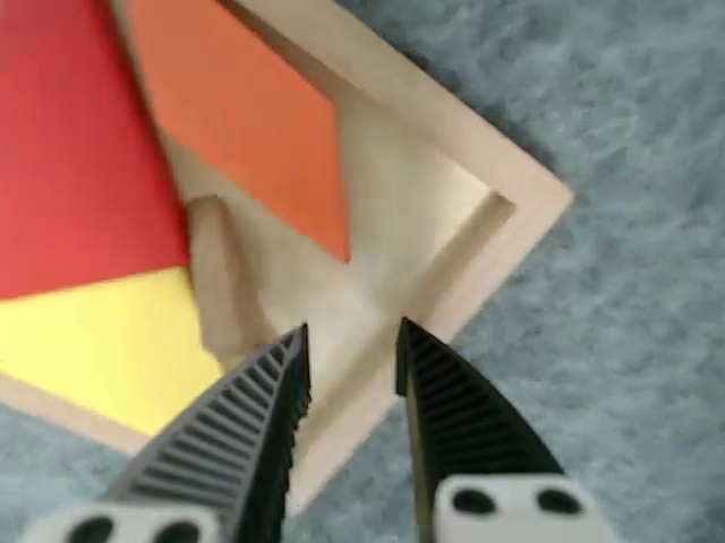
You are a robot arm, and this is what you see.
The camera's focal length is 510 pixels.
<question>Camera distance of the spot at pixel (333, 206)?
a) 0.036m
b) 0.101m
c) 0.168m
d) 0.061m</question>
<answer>b)</answer>
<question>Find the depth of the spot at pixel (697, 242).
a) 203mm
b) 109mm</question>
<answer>b)</answer>
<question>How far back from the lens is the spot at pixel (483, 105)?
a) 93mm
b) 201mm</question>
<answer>a)</answer>
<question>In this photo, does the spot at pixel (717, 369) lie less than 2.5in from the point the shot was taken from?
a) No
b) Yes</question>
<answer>a)</answer>
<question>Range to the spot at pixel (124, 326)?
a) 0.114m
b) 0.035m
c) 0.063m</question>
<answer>a)</answer>
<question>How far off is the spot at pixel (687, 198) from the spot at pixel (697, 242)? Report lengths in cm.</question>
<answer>1.2cm.</answer>
